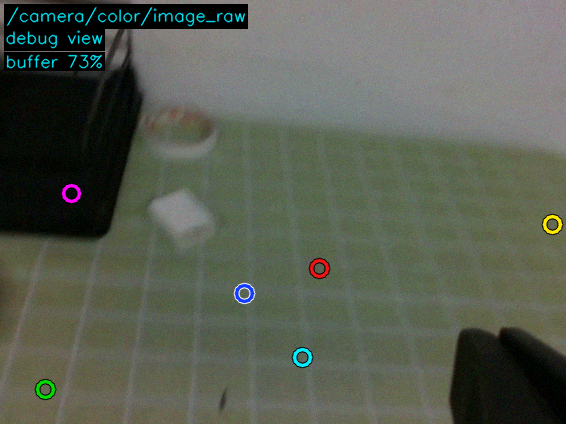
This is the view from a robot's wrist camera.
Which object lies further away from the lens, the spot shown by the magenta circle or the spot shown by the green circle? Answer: the spot shown by the magenta circle
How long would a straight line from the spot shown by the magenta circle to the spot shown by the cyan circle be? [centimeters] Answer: 25.7 cm
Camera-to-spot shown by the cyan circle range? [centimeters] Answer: 46.7 cm
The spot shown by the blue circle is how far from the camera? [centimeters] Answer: 50.5 cm
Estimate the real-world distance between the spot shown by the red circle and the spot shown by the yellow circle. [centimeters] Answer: 31.3 cm
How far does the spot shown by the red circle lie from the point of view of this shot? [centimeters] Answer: 54.3 cm
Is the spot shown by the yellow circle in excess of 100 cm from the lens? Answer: no
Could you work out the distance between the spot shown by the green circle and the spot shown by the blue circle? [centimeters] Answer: 18.2 cm
